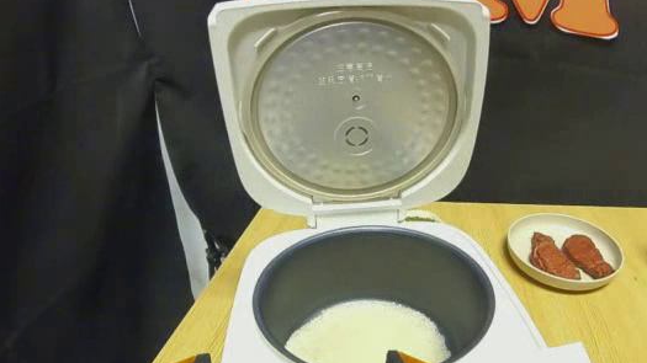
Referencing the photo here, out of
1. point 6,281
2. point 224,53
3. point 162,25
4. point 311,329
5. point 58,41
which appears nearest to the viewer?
point 224,53

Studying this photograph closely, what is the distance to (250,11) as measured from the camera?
294mm

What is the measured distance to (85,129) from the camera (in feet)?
2.346

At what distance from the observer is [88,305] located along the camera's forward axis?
72.6 cm

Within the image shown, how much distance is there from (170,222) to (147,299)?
0.881ft

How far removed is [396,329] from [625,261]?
0.452 m

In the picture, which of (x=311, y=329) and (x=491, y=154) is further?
(x=491, y=154)

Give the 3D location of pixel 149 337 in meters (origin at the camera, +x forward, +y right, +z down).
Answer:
(0.970, -0.496, 0.506)

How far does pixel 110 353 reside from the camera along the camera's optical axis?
31.09 inches

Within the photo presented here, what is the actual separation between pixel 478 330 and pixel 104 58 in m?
0.889

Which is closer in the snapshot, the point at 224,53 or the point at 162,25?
the point at 224,53

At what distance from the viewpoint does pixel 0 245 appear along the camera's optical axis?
1.627 ft

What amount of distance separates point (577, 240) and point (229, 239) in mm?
890

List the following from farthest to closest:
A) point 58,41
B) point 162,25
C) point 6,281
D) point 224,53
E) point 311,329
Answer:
point 162,25, point 58,41, point 6,281, point 311,329, point 224,53

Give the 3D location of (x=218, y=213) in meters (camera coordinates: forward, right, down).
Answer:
(1.067, -0.292, 0.100)

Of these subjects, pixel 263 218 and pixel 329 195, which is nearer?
pixel 329 195

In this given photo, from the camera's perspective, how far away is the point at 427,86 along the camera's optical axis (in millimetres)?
345

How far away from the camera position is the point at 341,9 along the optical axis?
0.986 ft

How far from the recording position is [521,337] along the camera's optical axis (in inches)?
9.39

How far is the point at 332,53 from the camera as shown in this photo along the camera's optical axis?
0.327 m

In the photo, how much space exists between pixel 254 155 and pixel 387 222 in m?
0.164

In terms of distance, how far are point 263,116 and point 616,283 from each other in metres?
0.576

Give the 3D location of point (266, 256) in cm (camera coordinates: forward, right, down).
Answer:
(38.6, -5.7, 8.5)
